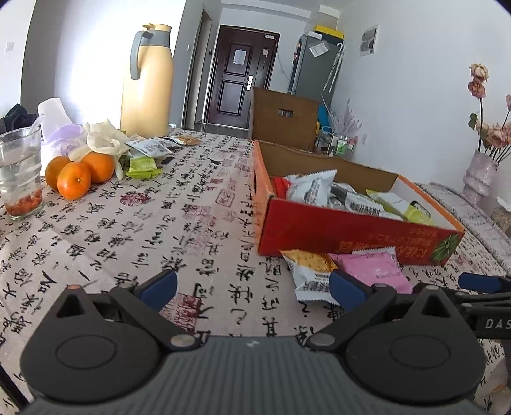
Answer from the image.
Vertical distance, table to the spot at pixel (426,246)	3.6 cm
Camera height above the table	16.3 cm
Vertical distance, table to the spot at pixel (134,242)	0.0 cm
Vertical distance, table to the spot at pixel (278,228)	3.9 cm
